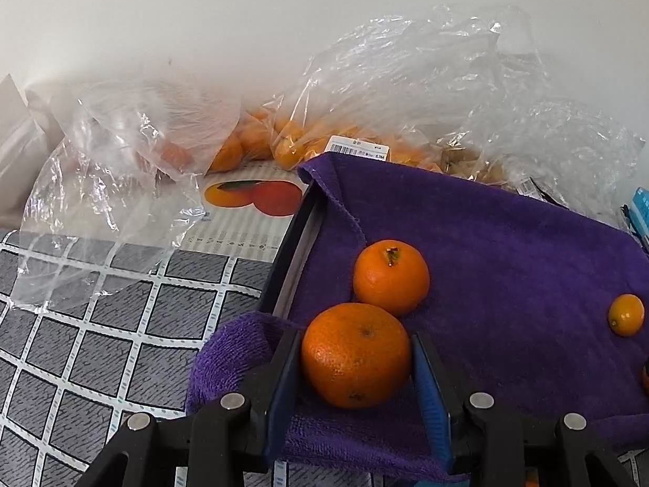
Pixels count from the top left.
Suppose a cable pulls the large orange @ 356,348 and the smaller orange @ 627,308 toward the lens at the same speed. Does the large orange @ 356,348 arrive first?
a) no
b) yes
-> b)
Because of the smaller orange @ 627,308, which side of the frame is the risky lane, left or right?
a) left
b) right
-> b)
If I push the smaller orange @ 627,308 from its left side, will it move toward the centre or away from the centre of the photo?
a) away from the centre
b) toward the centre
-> a)
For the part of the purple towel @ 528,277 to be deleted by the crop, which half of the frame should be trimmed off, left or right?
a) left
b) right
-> b)
